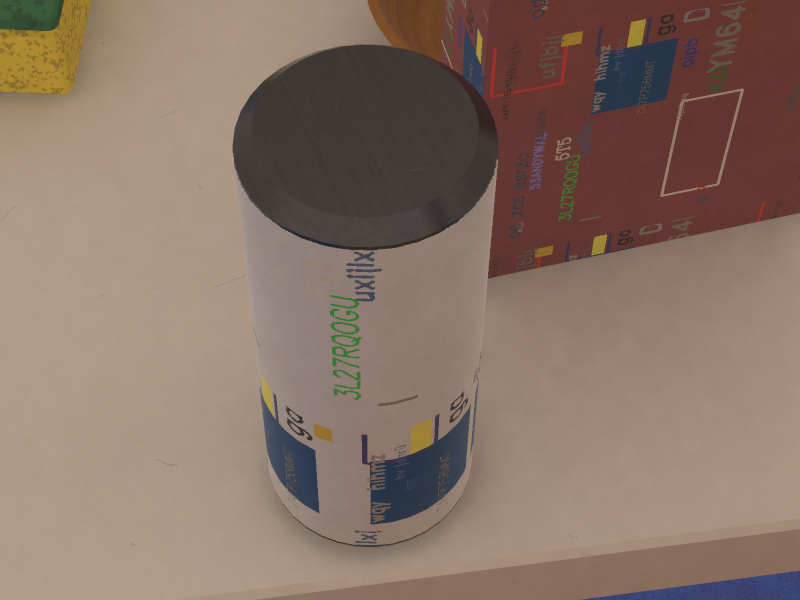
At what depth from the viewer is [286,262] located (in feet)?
1.08

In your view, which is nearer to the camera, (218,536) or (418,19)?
(218,536)

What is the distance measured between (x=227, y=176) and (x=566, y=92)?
0.12m

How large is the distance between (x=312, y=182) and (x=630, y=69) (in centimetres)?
12.4

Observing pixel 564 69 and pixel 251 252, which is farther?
pixel 564 69

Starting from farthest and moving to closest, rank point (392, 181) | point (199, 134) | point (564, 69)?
point (199, 134) → point (564, 69) → point (392, 181)

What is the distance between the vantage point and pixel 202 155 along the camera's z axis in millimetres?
498

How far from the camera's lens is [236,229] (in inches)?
18.99

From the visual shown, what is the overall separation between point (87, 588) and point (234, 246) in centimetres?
11.2

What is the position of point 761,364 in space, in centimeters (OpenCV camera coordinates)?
(9.9, 1.8, 45.7)

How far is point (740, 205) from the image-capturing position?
47.5cm

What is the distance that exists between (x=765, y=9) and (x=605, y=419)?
11.6 centimetres

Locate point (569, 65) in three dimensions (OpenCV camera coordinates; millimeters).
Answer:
(41, -57, 406)

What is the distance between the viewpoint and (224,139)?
50.2 centimetres

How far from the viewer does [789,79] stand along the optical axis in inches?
17.07

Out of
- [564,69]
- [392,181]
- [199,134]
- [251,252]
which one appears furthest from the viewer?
[199,134]

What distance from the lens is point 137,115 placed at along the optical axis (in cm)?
50.7

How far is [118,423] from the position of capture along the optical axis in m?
0.45

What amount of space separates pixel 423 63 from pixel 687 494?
0.505 feet

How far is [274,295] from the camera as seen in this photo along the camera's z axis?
0.34 m

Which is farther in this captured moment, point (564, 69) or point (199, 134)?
point (199, 134)

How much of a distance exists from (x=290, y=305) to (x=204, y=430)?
0.368ft

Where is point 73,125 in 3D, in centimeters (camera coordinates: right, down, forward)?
(-9.9, -5.3, 50.5)
